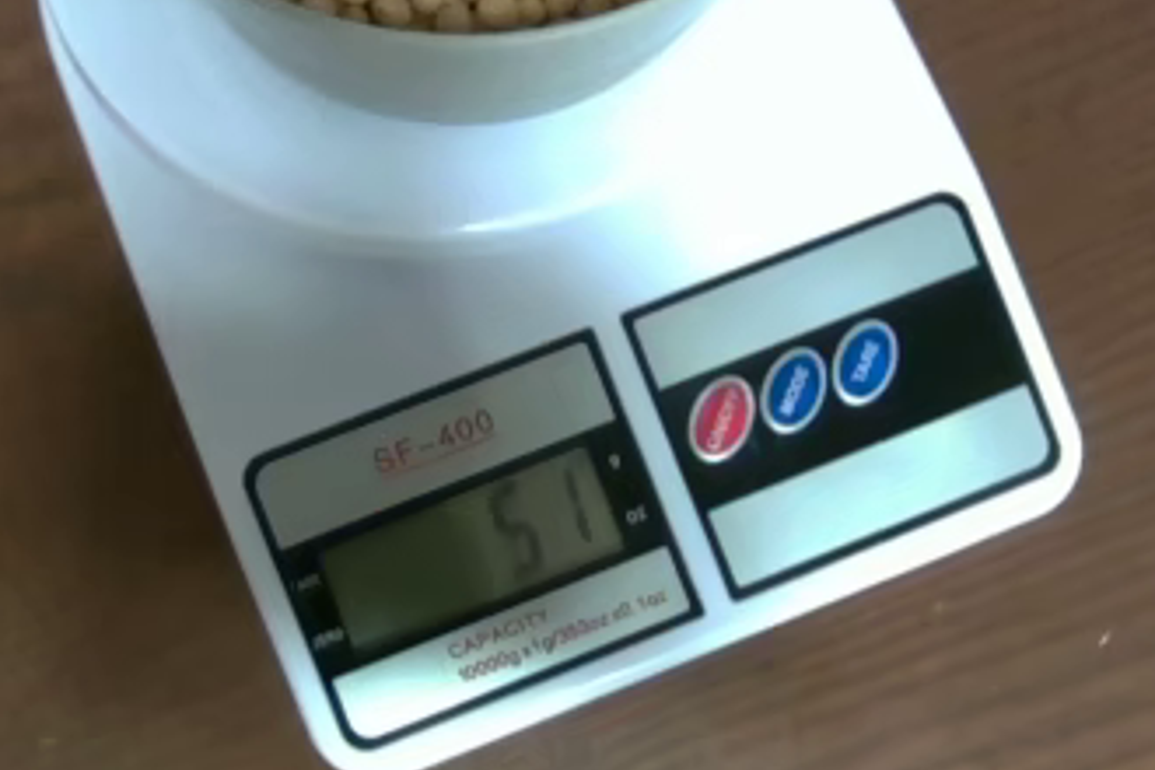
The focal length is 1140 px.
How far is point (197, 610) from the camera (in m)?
0.22
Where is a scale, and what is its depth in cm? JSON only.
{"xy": [614, 358], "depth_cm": 20.7}
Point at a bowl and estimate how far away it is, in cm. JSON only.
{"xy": [418, 75], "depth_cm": 17.0}
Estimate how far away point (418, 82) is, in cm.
17.3
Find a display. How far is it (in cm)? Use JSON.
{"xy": [519, 530], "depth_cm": 20.4}
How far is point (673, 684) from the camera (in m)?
0.22
